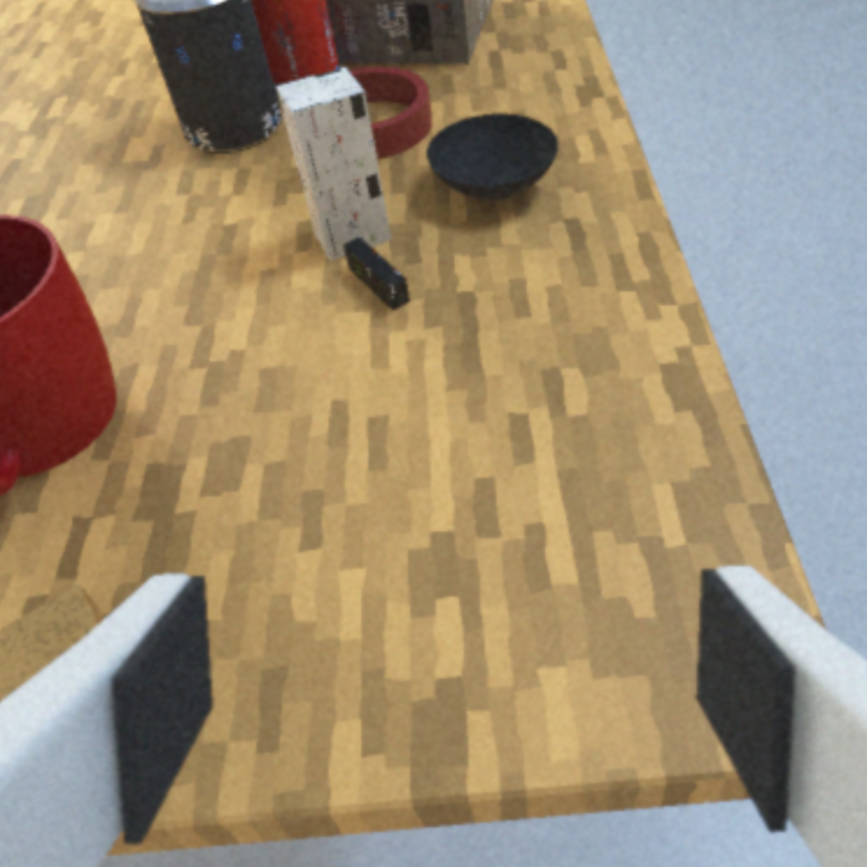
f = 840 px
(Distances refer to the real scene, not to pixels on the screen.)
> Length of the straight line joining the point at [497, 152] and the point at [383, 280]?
About 6.2 inches.
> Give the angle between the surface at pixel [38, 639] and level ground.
About 0°.
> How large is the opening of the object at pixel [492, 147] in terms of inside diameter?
About 3.3 inches.
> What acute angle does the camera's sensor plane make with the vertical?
About 50°.
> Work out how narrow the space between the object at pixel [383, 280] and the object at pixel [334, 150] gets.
About 0.4 inches.
